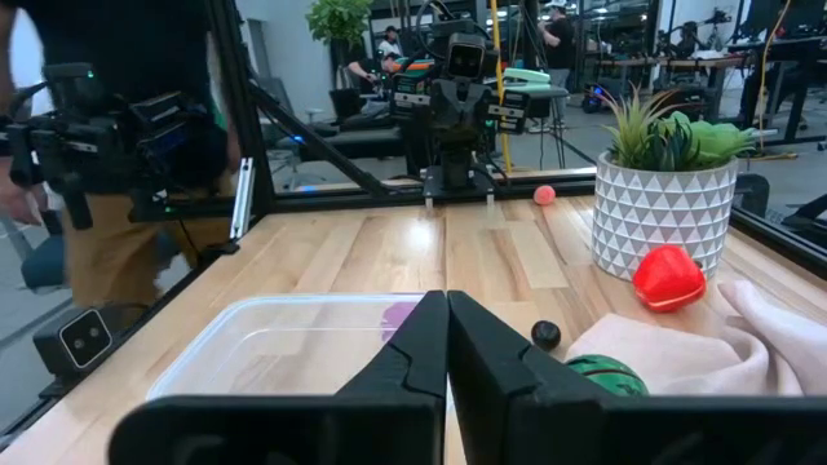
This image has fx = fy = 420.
<question>Would a small pan to the left move the potted plant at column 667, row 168 closer to the edge of the picture?</question>
<answer>yes</answer>
<question>If the beige cloth at column 765, row 357 is the target, which direction of camera turn would worsen the aim, right or left?</question>
<answer>left</answer>
